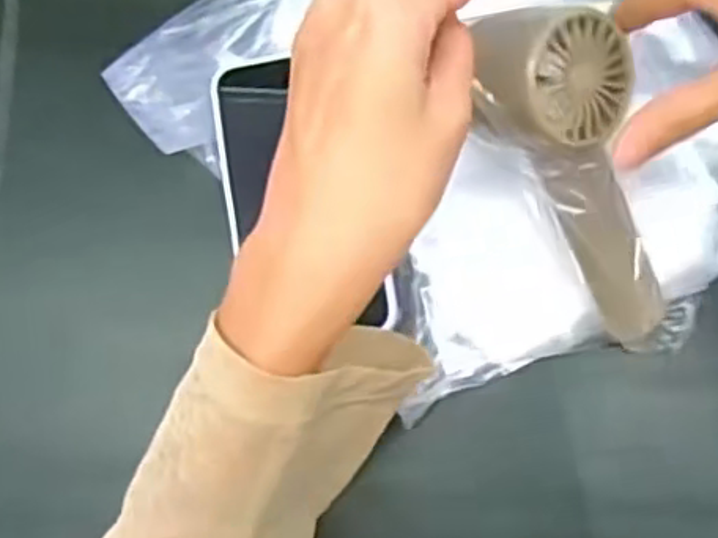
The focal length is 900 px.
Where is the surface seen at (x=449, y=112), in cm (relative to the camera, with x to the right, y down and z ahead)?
(3.1, -5.3, 30.3)

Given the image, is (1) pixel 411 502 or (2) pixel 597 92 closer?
(2) pixel 597 92

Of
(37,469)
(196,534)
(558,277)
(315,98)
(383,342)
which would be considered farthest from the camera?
(37,469)

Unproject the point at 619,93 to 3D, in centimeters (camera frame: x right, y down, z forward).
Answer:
(10.4, -7.0, 35.3)

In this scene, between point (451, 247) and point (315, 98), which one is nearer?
point (315, 98)

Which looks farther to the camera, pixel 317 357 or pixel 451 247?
pixel 451 247

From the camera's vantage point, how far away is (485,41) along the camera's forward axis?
35.5 cm

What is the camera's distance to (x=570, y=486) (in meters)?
0.521

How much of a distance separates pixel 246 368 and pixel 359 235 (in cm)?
6.0

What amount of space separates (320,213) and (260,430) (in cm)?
7.7

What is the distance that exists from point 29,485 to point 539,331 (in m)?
0.282

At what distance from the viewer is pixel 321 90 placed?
29.5cm

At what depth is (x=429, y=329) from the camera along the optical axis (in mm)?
446

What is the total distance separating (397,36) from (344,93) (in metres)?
0.025

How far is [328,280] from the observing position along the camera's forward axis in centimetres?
29.5

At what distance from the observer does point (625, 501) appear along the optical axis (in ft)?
1.684

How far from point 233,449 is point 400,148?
116 millimetres

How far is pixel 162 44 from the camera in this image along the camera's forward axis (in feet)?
1.554

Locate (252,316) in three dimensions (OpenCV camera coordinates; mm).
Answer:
(-35, 16, 306)

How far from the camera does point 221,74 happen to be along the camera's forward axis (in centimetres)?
47.3

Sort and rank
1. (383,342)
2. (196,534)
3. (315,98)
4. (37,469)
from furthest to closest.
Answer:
(37,469) > (383,342) > (196,534) > (315,98)

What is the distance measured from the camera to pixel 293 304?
29.8 centimetres

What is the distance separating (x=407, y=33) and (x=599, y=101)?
104 millimetres
